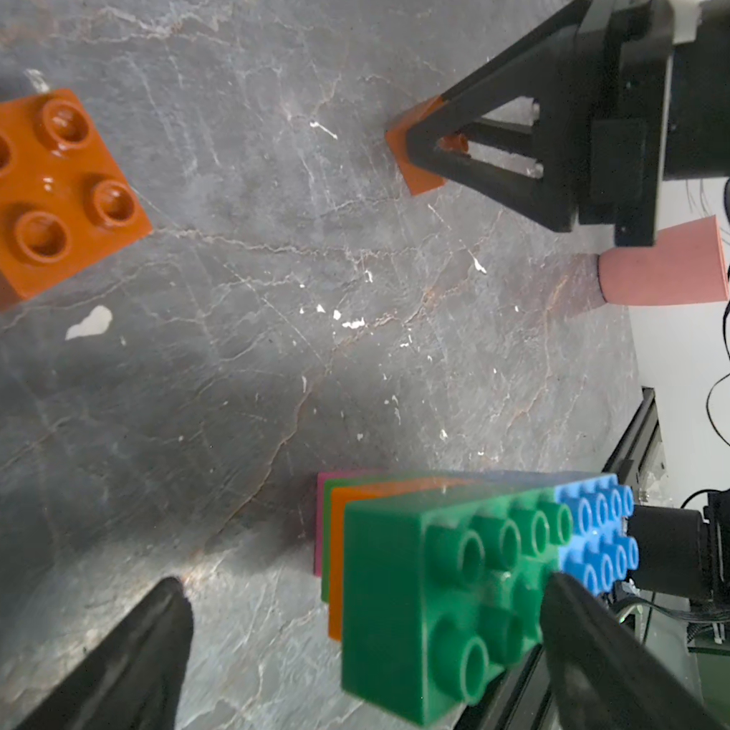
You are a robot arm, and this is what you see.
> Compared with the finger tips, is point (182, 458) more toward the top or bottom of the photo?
Point (182, 458) is nearer the top of the photo than the finger tips.
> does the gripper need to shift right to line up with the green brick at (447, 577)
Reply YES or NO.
YES
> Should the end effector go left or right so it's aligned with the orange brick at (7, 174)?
The answer is left.
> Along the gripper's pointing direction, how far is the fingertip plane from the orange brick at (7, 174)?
The orange brick at (7, 174): 1.0 in.
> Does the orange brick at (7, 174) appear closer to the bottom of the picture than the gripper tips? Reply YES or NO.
NO.
